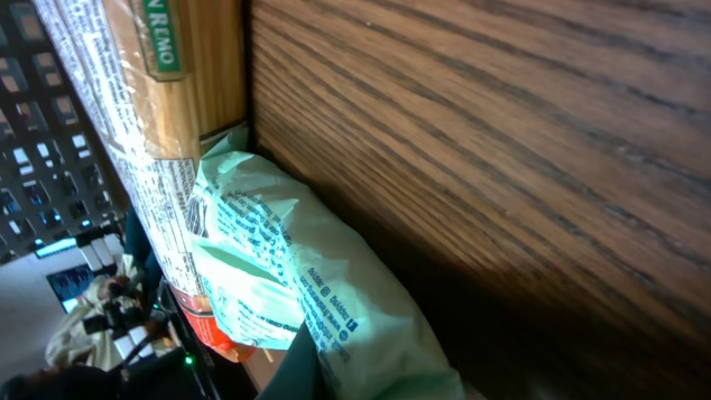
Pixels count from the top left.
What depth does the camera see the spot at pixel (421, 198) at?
The depth is 7.5 cm.

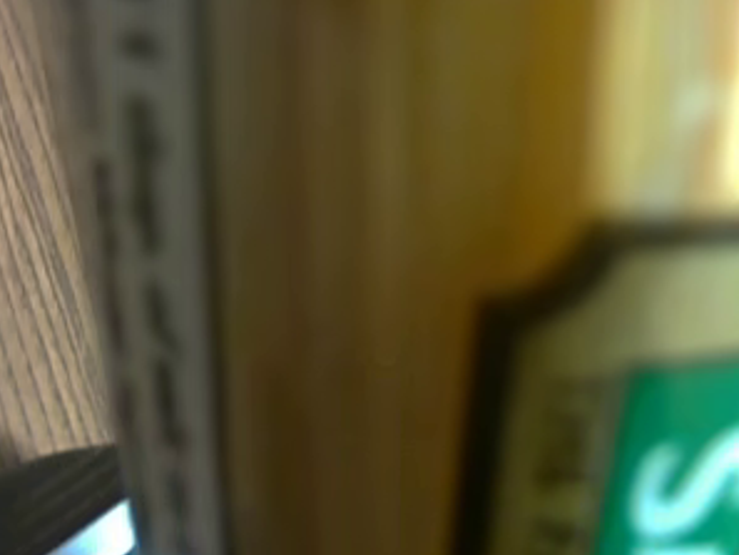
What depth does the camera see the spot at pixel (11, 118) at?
The depth is 26.1 cm.

